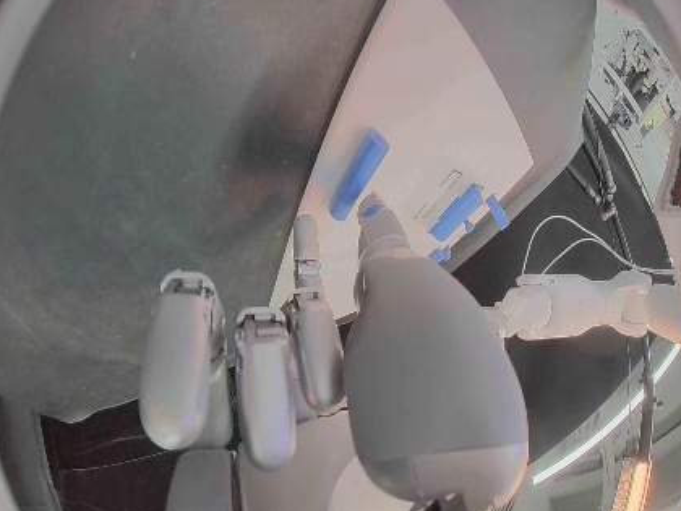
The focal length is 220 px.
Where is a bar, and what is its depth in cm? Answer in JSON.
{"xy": [359, 172], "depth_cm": 12.2}
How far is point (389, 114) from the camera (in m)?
0.11
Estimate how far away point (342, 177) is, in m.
0.13
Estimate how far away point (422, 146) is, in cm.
14.2
